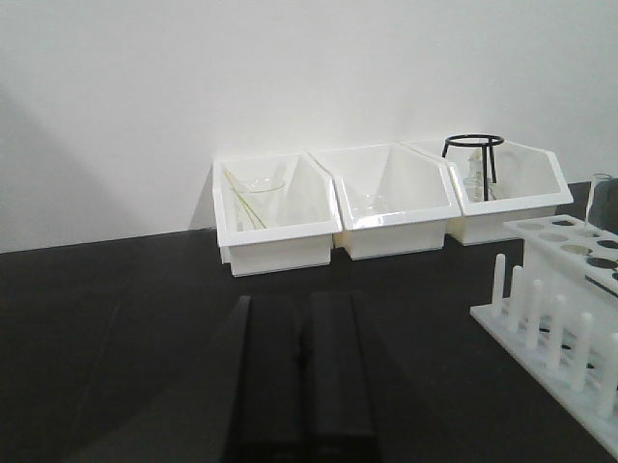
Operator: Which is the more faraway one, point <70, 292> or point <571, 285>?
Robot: Point <70, 292>
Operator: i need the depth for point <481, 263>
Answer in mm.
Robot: 605 mm
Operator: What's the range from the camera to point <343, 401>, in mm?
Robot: 77 mm
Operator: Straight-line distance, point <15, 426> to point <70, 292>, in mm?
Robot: 237 mm
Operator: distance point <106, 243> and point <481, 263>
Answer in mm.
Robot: 565 mm
